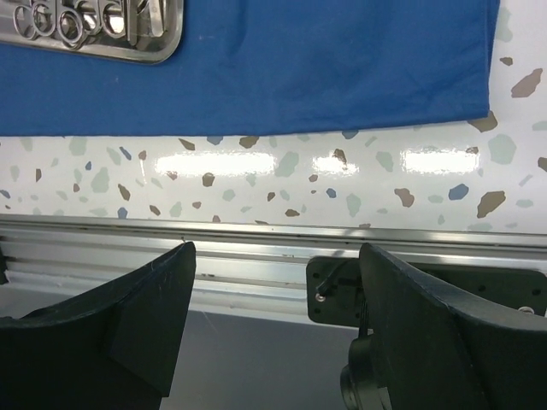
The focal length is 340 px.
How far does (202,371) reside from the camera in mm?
418

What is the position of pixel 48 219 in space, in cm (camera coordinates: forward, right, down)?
(40.1, -28.0, 1.1)

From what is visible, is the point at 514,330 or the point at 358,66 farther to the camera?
the point at 358,66

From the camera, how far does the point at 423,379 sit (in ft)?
0.275

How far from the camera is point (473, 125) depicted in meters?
0.251

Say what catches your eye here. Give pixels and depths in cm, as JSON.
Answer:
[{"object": "terrazzo table", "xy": [282, 184], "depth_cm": 30.8}, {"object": "aluminium rail", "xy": [102, 243], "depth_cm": 38.9}, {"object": "black bracket", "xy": [332, 289], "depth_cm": 32.1}, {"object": "blue cloth", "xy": [325, 60], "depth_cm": 25.1}, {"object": "steel tray", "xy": [128, 49], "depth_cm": 29.0}]

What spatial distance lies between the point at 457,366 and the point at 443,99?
0.207m

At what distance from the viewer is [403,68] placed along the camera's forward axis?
0.780 feet

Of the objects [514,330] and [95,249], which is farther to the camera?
[95,249]

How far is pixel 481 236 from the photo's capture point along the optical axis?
0.913 ft

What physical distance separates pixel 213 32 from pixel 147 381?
257 mm

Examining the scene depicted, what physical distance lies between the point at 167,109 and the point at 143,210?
0.382 feet

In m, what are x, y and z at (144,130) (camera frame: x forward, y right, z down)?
(0.315, -0.128, -0.076)

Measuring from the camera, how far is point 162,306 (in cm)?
10.6

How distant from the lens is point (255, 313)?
0.364 m

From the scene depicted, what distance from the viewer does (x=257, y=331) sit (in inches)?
14.66

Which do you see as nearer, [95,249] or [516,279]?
[516,279]

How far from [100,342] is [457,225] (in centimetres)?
28.1
